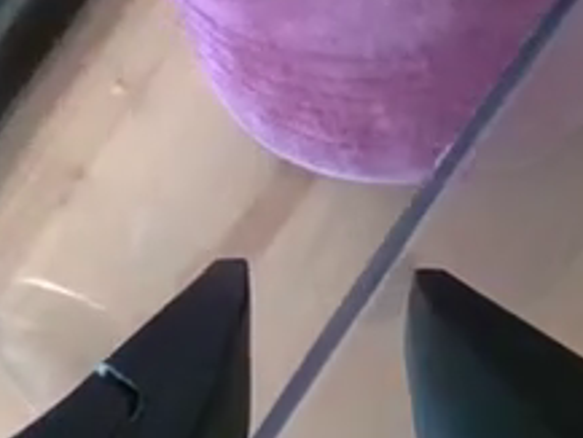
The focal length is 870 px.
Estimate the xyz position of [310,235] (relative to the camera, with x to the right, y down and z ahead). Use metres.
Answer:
(0.004, 0.003, 0.193)

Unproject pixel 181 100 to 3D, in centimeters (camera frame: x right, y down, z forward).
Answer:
(-2.8, -3.0, 21.9)

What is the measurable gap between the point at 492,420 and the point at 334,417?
105 millimetres

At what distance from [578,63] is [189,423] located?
138 millimetres

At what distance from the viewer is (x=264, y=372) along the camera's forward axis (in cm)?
18.9

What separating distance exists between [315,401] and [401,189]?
0.048 meters

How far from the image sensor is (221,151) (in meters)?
0.209

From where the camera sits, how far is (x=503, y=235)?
176 millimetres

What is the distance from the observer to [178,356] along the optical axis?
0.262 feet

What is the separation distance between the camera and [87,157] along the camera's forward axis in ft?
0.748

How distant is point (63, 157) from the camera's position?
0.760 feet

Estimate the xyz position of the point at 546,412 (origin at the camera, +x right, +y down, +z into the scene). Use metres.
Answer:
(0.020, 0.015, 0.070)

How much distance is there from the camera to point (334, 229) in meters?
0.190

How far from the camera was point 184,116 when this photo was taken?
0.713 feet

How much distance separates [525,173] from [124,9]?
0.120 metres

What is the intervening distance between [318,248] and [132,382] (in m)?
0.118

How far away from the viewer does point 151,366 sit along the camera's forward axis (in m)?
0.077

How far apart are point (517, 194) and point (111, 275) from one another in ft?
0.325
